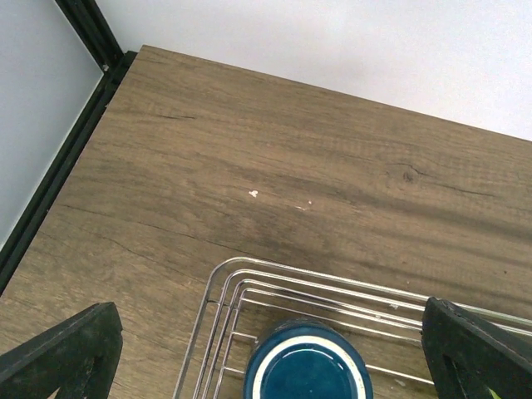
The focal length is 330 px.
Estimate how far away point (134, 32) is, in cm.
42.5
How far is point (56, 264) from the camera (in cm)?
33.9
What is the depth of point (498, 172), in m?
0.377
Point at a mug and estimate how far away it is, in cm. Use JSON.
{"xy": [306, 369], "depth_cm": 20.6}
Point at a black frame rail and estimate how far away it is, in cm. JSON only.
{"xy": [58, 158], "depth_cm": 42.6}
